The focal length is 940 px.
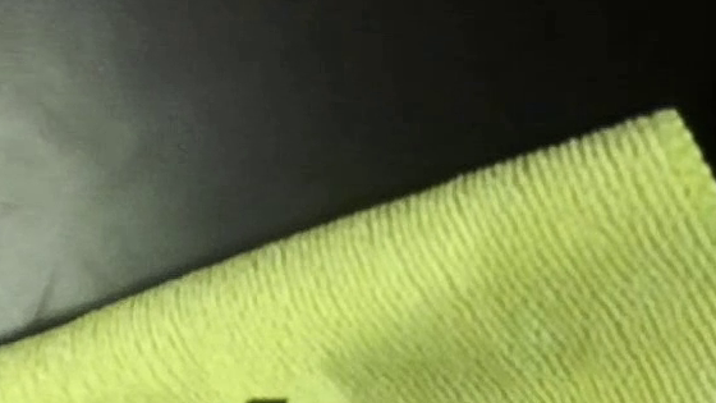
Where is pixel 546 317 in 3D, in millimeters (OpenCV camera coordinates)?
(31, 19, 153)

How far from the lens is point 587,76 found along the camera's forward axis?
15.5 cm

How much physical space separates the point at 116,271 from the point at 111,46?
0.044 meters

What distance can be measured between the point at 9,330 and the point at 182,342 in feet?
0.152

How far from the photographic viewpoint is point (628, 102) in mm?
154

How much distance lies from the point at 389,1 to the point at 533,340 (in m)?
0.061

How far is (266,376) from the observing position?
172 mm

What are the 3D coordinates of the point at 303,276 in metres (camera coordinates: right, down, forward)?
(-0.010, 0.014, 0.166)

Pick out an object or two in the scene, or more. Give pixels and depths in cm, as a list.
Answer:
- lime-yellow rectangular fabric cloth (477, 348): 15.9 cm
- flat black counter (373, 1): 16.1 cm

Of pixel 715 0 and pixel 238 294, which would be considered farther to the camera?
pixel 238 294

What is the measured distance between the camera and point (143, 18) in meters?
0.172

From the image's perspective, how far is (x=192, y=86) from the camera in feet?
0.567

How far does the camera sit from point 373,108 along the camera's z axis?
0.165m

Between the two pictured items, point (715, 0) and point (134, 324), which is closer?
point (715, 0)

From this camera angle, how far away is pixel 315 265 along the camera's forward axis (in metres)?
0.165

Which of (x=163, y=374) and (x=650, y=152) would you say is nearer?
(x=650, y=152)

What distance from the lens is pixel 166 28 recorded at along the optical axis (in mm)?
171

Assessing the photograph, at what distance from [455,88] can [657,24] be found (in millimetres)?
33
